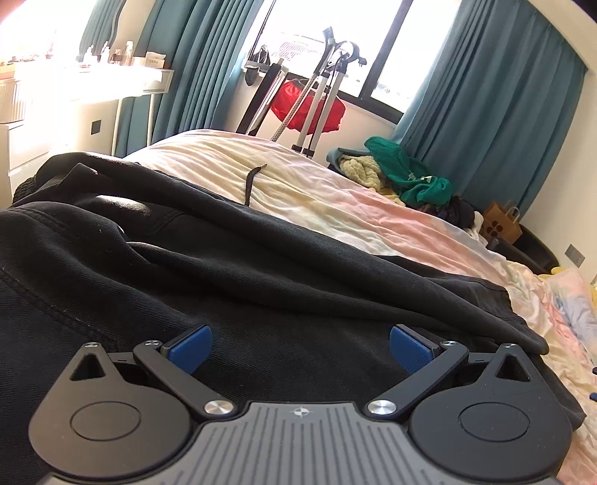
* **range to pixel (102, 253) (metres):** 0.17
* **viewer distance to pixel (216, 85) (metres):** 1.45
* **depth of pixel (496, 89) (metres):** 1.30
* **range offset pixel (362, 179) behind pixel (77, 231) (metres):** 1.32
